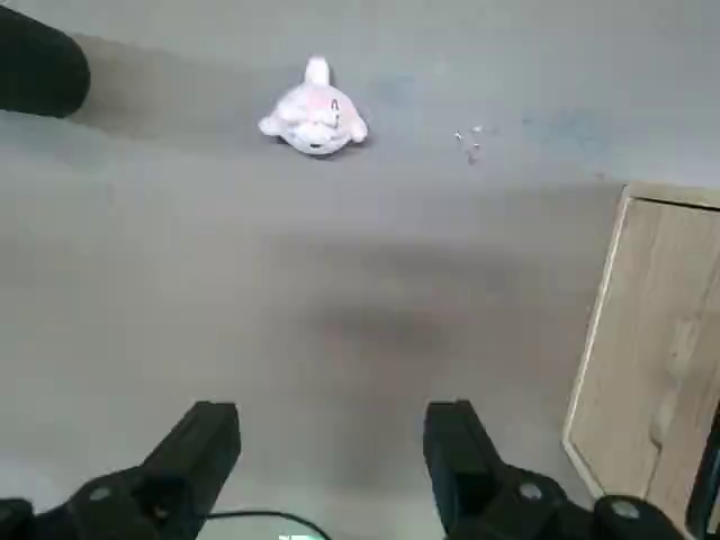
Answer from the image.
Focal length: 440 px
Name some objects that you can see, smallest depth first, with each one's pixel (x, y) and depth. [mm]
- light wooden box: [646, 393], 414 mm
- black cylinder: [44, 72], 416 mm
- pink white plush toy: [314, 117], 421 mm

